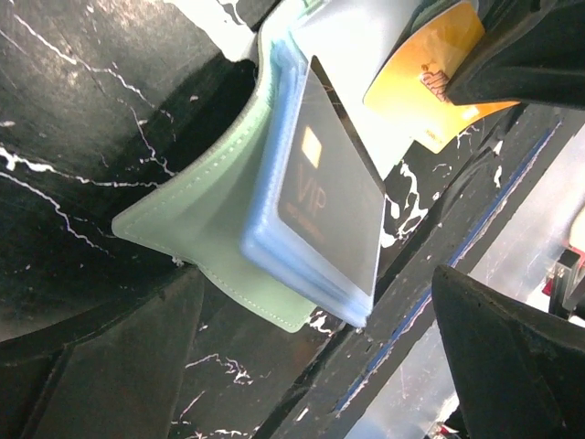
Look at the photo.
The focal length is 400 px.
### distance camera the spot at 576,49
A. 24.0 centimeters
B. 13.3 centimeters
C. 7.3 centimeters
B

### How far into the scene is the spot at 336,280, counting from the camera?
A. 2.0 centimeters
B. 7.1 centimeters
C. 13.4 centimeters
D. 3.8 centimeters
C

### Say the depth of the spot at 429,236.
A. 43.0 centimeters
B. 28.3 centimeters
B

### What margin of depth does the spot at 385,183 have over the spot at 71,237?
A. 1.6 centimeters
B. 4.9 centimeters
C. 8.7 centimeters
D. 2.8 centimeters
C

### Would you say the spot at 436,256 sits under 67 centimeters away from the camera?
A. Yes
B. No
A

